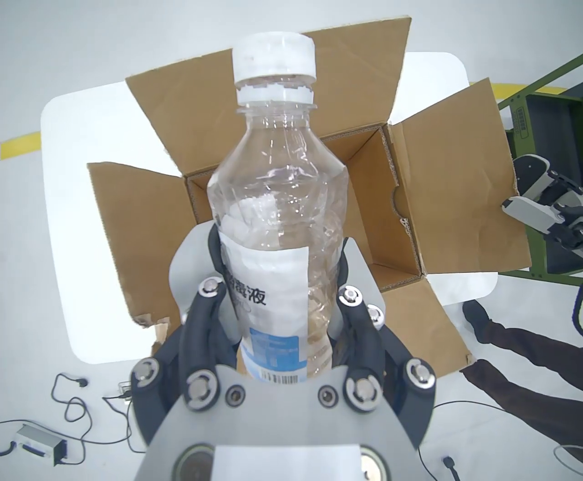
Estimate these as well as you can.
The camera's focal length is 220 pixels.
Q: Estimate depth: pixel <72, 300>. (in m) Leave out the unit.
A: 0.450
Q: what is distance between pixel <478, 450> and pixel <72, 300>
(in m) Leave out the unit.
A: 2.401
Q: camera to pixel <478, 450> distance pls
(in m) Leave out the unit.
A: 1.309
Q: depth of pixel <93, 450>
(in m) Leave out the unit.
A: 1.016
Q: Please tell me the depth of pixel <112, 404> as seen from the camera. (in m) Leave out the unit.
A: 1.018
